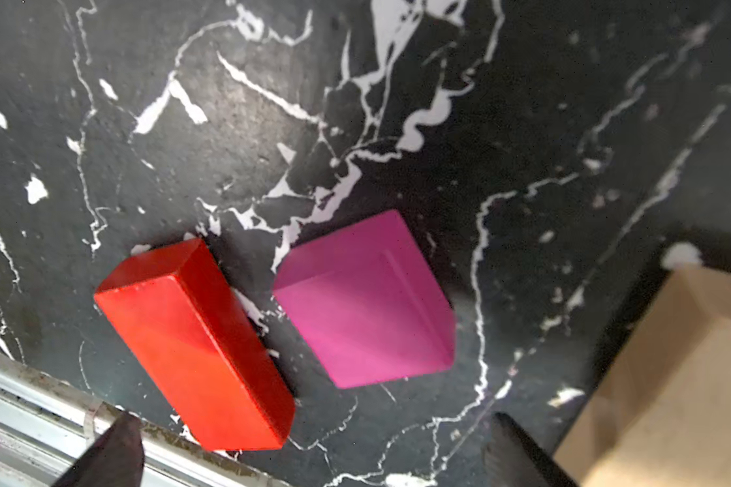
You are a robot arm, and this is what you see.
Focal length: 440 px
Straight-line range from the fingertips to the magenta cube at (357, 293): 0.032 meters.
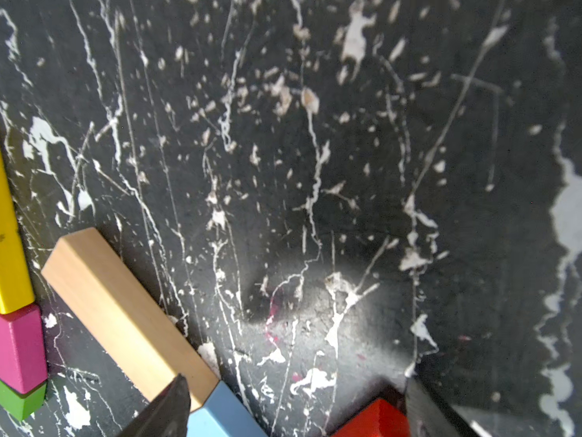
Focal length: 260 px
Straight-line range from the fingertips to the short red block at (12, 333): 0.170 meters.
